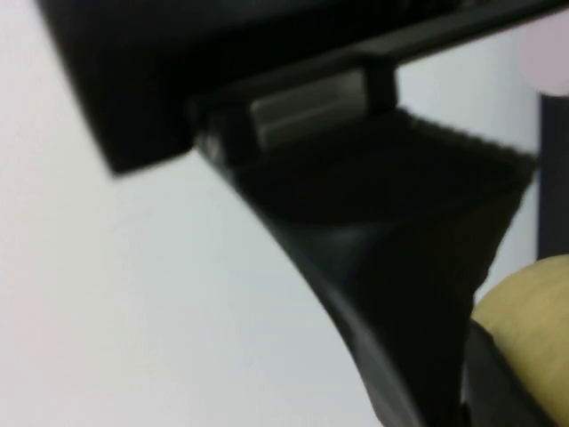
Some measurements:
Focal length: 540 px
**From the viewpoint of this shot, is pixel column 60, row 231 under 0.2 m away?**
no

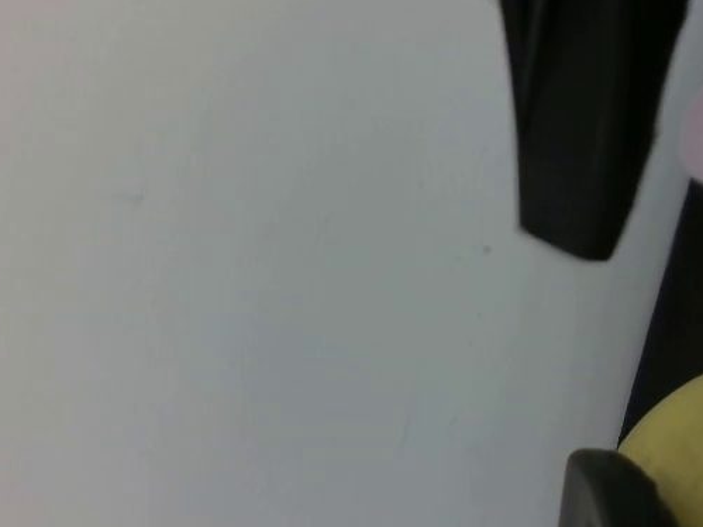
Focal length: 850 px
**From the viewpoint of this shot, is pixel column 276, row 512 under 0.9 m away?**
yes

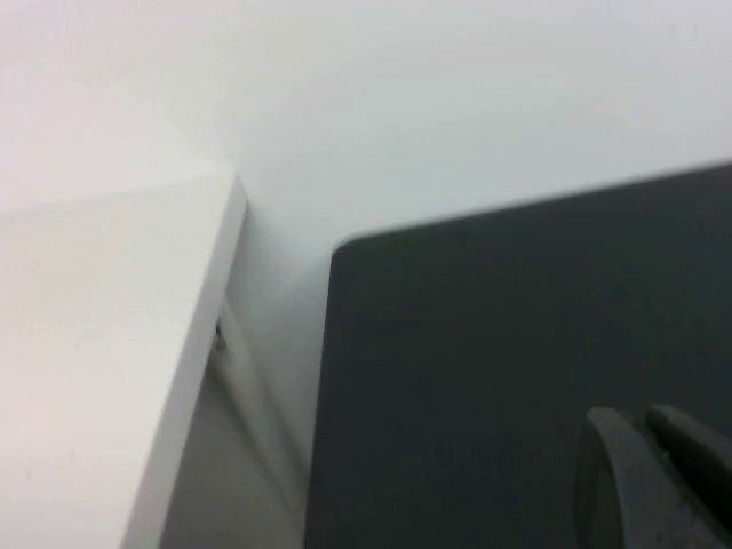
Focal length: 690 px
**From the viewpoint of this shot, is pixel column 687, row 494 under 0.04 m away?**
no

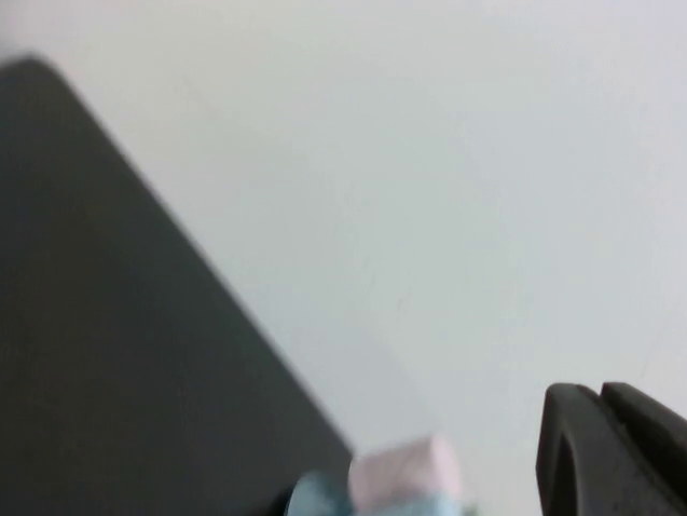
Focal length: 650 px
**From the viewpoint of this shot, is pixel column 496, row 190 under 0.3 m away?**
no

